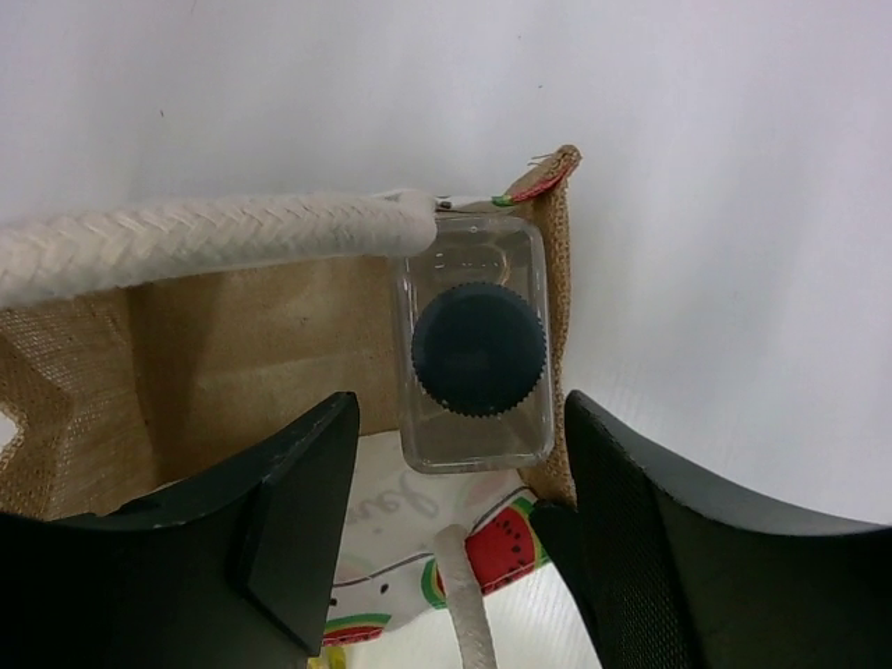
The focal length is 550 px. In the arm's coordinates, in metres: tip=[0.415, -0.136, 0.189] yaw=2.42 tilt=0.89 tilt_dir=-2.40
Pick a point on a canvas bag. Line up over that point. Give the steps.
Canvas bag: at (141, 382)
Spot straight below the gripper: (456, 405)
Error right in the picture ≈ -0.152 m
Error up in the picture ≈ -0.002 m
Picture right, in the arm's axes = (cos(yaw), sin(yaw)) = (cos(2.42), sin(2.42)) = (-0.751, 0.661)
Picture up, in the arm's axes = (-sin(yaw), cos(yaw)) = (-0.661, -0.751)
Move = error right * picture right + error up * picture up = -0.152 * (-0.751, 0.661) + (-0.002) * (-0.661, -0.751) = (0.115, -0.099) m
Target = tip + move = (0.415, -0.136) + (0.115, -0.099) = (0.530, -0.235) m
Length of the move = sqrt(0.115^2 + (-0.099)^2) = 0.152 m
Lined up already (within 0.02 m)? 0.152 >= 0.02, so no
